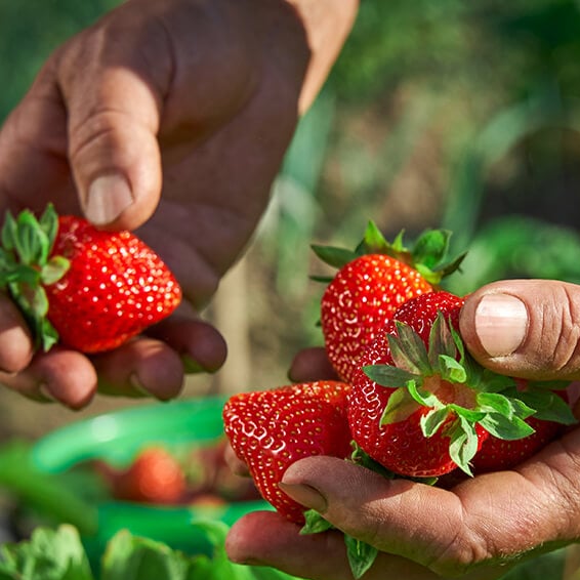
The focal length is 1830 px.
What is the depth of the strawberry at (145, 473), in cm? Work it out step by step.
Endpoints: (113, 480), (186, 479)
Physical size ≈ 3.6 cm
Size in pixels = sqrt((186 - 113)^2 + (480 - 479)^2) = 73 px
Depth = focal length * physical size / size in pixels = 1830 * 3.6 / 73 = 90.2 cm
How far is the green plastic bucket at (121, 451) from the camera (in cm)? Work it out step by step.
Endpoints: (46, 474), (222, 398)
Physical size ≈ 10.2 cm
Size in pixels = sqrt((222 - 46)^2 + (474 - 398)^2) = 192 px
Depth = focal length * physical size / size in pixels = 1830 * 10.2 / 192 = 97.2 cm
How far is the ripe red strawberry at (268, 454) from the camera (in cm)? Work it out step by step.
Endpoints: (301, 383), (301, 525)
Physical size ≈ 3.8 cm
Size in pixels = 525 - 383 = 142 px
Depth = focal length * physical size / size in pixels = 1830 * 3.8 / 142 = 49.0 cm
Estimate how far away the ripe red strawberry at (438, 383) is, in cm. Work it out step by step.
Endpoints: (375, 337), (525, 460)
Physical size ≈ 4.9 cm
Size in pixels = sqrt((525 - 375)^2 + (460 - 337)^2) = 194 px
Depth = focal length * physical size / size in pixels = 1830 * 4.9 / 194 = 46.2 cm
